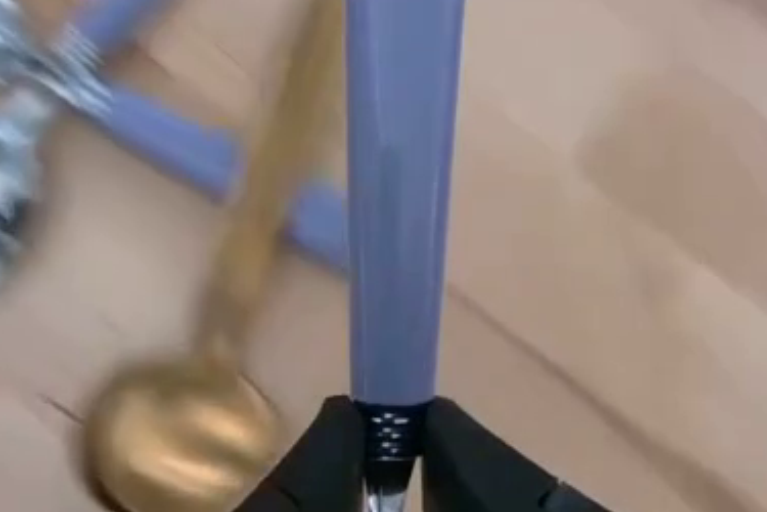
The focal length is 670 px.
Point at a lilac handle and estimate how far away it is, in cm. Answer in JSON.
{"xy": [403, 164], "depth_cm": 8.4}
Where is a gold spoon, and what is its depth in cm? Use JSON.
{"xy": [181, 429], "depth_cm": 14.7}
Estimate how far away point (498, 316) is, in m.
0.171
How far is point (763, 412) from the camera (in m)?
0.168
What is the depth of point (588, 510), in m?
0.069
